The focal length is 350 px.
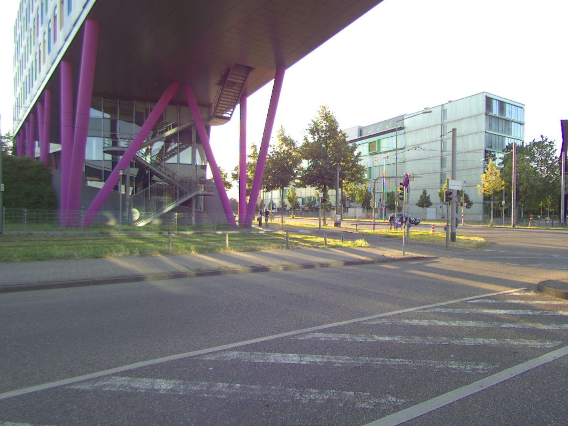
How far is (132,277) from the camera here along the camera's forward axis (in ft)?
28.2

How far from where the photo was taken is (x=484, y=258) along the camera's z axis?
1268cm

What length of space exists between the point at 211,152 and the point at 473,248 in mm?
22987

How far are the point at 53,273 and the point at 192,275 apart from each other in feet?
10.3

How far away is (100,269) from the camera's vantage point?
9067 mm

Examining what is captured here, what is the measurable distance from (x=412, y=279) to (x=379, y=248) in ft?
22.3

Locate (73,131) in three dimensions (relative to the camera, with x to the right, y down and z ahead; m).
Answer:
(-13.38, -5.00, 23.13)

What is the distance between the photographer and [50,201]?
101ft

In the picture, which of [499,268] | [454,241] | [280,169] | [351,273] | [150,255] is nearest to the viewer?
[351,273]

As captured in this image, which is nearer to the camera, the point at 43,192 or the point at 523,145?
the point at 43,192

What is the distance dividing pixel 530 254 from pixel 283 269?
10783mm

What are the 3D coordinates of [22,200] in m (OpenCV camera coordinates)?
(-20.84, -0.99, 29.29)

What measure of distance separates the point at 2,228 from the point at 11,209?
452 inches

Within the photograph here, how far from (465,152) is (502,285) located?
76.9 metres

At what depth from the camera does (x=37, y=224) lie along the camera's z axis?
80.9 ft

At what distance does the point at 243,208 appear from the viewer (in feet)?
109

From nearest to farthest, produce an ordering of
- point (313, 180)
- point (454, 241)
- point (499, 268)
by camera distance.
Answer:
point (499, 268)
point (454, 241)
point (313, 180)

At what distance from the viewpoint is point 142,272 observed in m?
8.78

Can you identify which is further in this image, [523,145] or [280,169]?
[523,145]

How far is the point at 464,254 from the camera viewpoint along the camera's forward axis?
14.3m

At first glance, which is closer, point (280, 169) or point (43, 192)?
point (43, 192)

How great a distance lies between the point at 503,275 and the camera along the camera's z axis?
8.86m

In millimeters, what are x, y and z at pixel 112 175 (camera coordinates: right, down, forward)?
(-13335, -2820, 28092)
